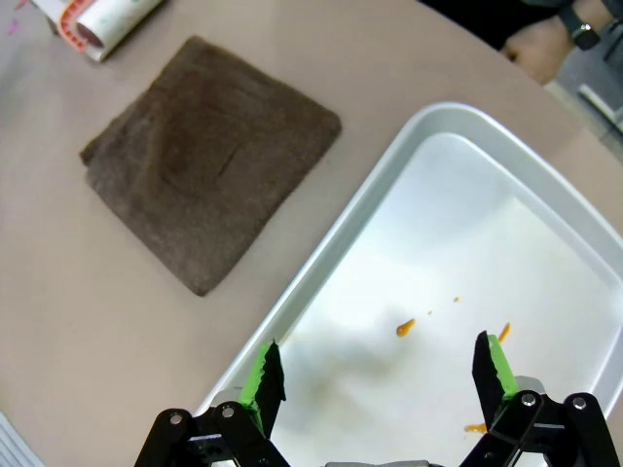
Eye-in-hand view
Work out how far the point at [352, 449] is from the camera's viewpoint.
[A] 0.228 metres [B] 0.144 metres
A

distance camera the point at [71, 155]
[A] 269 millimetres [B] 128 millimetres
A

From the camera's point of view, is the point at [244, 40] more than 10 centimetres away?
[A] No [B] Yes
B

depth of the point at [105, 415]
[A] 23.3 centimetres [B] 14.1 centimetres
A

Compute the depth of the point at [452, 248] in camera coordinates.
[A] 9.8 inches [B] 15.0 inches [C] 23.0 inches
A

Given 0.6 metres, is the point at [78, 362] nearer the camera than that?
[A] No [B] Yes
B

